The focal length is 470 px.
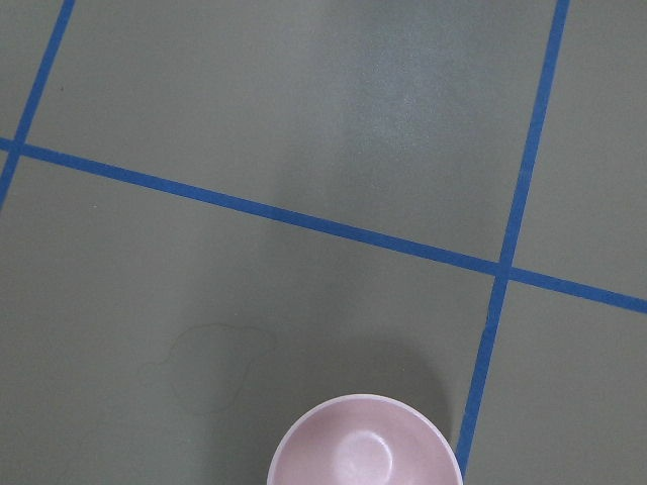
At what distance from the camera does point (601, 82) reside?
0.363m

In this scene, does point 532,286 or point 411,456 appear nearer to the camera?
point 411,456

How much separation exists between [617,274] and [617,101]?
0.441 feet

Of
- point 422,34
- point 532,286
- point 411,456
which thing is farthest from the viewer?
point 422,34

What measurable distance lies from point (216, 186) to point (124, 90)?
11.3 cm

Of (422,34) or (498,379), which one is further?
(422,34)

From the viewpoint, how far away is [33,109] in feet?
1.261

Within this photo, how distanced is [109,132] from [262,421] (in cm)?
26.0

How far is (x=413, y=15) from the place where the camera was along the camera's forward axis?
377 millimetres

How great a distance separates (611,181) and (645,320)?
0.107 m

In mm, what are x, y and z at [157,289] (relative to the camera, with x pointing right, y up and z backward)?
(-130, -38, -364)

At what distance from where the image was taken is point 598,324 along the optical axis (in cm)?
34.4

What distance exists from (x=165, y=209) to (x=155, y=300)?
0.072 m

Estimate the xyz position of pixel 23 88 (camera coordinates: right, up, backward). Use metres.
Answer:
(-0.250, 0.127, -0.387)

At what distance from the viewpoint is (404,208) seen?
1.183 ft

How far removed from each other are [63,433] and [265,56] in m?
0.336

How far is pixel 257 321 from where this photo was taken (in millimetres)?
357

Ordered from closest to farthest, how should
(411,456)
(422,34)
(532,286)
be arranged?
(411,456) → (532,286) → (422,34)

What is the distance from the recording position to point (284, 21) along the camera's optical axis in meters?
0.382

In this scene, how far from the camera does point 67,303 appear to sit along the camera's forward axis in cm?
36.6

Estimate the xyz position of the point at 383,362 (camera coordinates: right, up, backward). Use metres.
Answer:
(0.045, -0.091, -0.350)

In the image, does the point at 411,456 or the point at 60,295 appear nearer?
the point at 411,456

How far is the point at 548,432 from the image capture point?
338 mm
